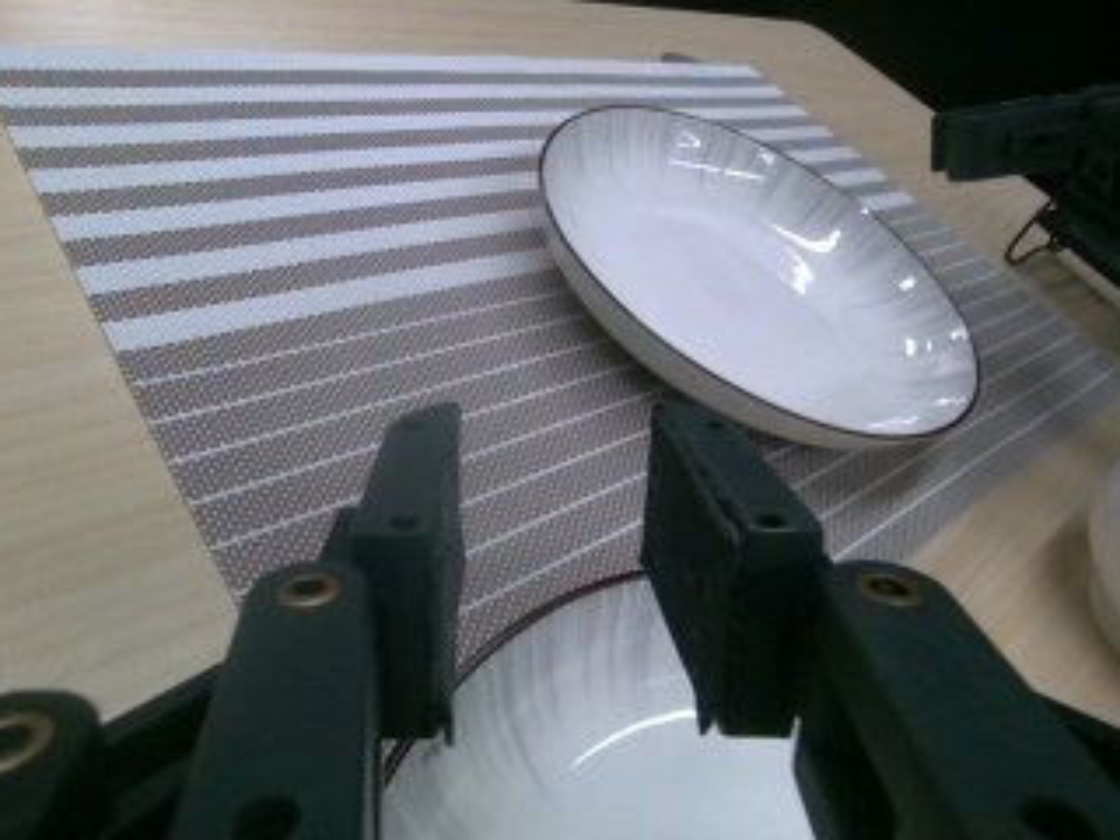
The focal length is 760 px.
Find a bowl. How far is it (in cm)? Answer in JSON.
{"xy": [733, 267], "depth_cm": 31.9}
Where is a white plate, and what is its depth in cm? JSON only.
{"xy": [582, 761], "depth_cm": 15.2}
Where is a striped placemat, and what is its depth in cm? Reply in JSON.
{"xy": [288, 197], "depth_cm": 26.2}
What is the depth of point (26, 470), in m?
0.170
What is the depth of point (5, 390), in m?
0.181
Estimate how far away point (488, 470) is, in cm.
21.4
